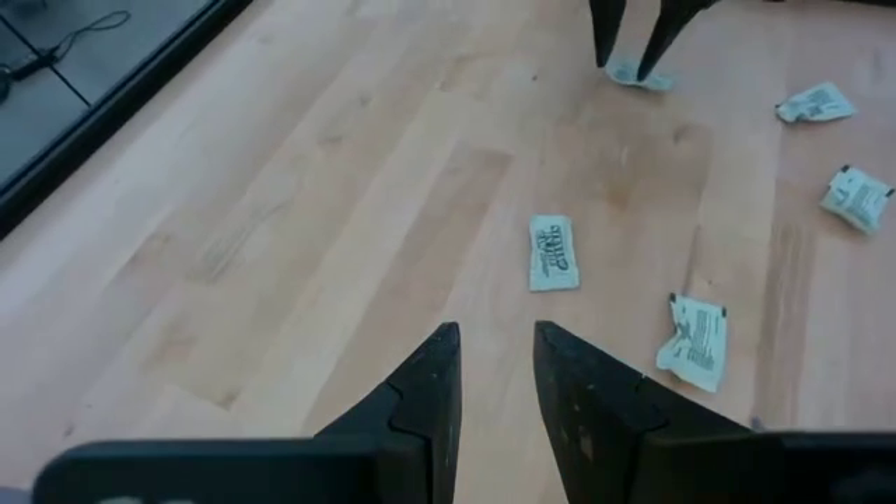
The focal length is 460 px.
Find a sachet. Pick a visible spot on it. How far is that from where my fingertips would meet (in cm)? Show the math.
Where the fingertips would meet: pixel (493, 335), depth: about 11.0 cm
Sachet: pixel (555, 254), depth: about 30.6 cm
Ahead = object depth - fingertip depth = 30.6 - 11.0 = 19.6 cm
Right of the fingertips: about 6.0 cm
Down from the fingertips: about -2.1 cm
Total distance = sqrt(ahead^2 + right^2 + down^2) = sqrt(19.6^2 + 6.0^2 + (-2.1)^2) = 20.6 cm
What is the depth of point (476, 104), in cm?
39.2
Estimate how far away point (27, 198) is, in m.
0.364
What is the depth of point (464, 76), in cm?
41.3
